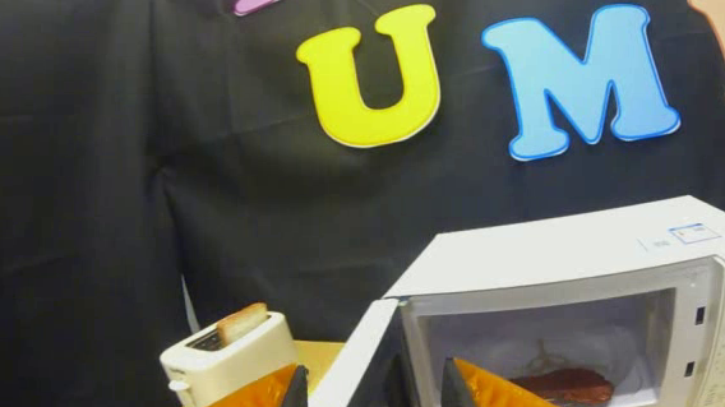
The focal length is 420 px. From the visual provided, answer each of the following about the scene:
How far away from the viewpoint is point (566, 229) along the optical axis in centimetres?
46.1

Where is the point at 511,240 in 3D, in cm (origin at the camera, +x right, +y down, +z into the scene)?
(17.6, 5.1, 47.4)

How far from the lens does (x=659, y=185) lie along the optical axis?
0.62 meters

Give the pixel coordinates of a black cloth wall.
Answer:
(3,149)

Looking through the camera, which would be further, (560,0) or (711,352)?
(560,0)

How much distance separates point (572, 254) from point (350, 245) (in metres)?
0.54

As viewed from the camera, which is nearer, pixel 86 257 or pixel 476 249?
pixel 476 249

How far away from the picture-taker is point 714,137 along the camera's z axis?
55.6 centimetres

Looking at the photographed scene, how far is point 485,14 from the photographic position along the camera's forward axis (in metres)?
0.70

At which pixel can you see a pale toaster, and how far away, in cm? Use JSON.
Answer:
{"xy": [227, 356], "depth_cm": 49.8}

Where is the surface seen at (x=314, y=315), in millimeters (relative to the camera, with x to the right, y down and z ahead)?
(-107, 287, 897)

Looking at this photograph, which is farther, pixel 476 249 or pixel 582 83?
pixel 582 83

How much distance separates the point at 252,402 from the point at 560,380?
41.5 centimetres

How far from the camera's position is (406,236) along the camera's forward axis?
2.666 ft

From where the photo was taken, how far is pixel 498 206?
0.74 m

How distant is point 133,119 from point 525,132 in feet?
2.90

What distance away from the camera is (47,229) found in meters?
0.69

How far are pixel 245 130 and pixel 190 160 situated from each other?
0.17m

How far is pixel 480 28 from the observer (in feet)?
2.31
